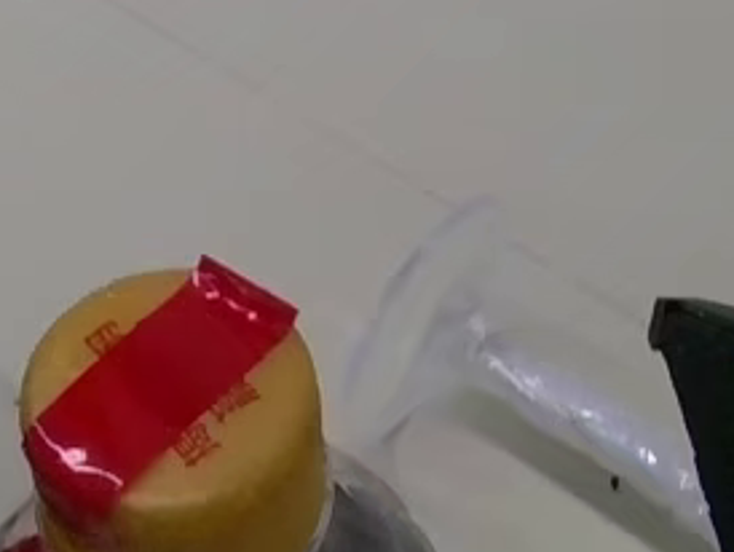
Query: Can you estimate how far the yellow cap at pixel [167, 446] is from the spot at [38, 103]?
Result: Approx. 11 in.
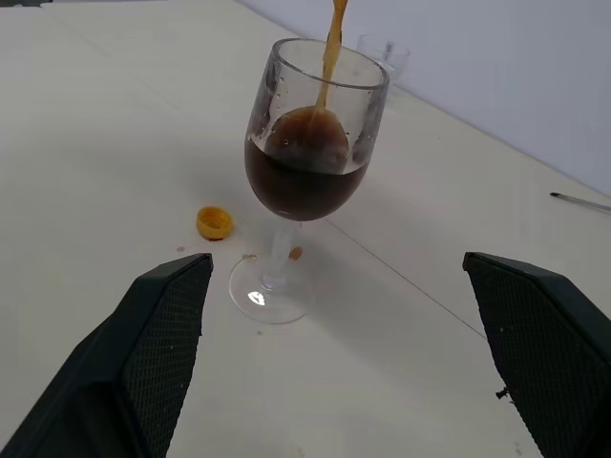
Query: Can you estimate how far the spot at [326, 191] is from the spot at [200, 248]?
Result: Approx. 6 in.
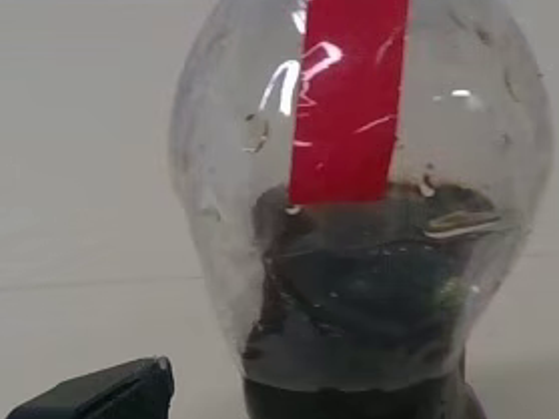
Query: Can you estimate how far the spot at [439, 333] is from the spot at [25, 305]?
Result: Approx. 6 in.
